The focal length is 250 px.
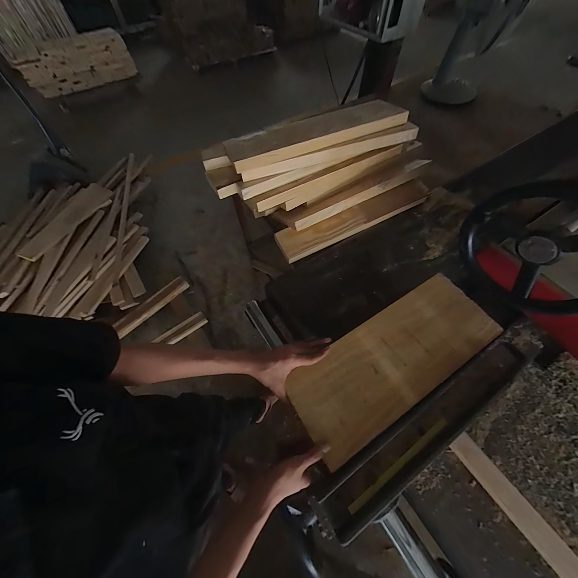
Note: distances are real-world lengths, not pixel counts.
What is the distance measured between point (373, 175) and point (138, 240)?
140.4cm

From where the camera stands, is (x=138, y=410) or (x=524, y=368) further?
(x=524, y=368)

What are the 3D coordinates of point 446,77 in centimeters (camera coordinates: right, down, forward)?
(71.7, -96.4, 112.6)

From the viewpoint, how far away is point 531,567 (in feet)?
1.295

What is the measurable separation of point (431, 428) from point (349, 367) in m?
0.187

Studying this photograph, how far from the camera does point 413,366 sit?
0.531 m

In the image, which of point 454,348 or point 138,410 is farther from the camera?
point 454,348

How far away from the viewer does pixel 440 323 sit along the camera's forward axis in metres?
0.576

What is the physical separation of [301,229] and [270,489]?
1.917ft

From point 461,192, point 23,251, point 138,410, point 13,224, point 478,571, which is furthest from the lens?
point 13,224

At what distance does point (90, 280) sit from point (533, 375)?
1798 millimetres

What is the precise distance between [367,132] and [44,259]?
1.618m

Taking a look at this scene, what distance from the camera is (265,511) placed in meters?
0.379

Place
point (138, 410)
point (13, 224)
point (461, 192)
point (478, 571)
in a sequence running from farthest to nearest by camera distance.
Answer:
point (13, 224) → point (461, 192) → point (478, 571) → point (138, 410)

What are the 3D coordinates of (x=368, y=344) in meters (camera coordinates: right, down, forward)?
(0.180, 0.125, 0.558)

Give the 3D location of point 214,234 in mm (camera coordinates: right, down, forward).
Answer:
(-588, -433, 1960)

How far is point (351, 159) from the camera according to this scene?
0.690 metres

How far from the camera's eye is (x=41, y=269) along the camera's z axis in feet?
4.138

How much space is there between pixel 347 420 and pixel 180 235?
5.995 ft

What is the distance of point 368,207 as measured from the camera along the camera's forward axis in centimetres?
74.3

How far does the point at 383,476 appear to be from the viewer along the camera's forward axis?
0.447 meters

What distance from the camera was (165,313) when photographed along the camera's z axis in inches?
58.21

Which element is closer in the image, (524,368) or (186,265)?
(524,368)
